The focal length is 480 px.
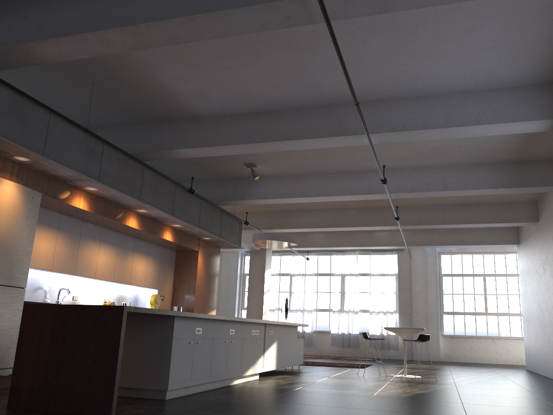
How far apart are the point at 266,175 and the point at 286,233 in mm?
5917

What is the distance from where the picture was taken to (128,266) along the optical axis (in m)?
8.96

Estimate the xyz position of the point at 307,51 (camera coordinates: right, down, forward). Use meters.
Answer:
(0.12, -1.94, 5.58)

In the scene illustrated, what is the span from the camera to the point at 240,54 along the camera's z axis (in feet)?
18.7

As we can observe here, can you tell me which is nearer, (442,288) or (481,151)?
(481,151)

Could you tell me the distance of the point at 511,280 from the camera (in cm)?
1642

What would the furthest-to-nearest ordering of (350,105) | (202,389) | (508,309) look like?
(508,309), (350,105), (202,389)

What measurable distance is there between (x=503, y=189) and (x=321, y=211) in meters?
4.99

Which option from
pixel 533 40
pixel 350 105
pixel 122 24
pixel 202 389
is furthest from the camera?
pixel 350 105

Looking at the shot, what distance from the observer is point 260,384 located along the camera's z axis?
7.20m

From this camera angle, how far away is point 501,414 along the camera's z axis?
5141mm

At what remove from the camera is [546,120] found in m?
5.99

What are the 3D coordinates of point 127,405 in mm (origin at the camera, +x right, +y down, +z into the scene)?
(-1717, 1899, 4845)

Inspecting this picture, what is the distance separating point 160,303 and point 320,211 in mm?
4978

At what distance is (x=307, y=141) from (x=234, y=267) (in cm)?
1254

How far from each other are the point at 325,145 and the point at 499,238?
902cm

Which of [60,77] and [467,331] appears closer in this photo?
[60,77]

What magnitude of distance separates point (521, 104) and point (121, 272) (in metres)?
7.06

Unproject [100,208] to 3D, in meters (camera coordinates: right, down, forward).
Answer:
(-3.05, -0.15, 7.44)

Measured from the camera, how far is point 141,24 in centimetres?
438

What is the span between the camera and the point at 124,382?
541 centimetres

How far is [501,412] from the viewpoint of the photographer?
5258 mm

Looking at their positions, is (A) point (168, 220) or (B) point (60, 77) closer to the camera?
(B) point (60, 77)
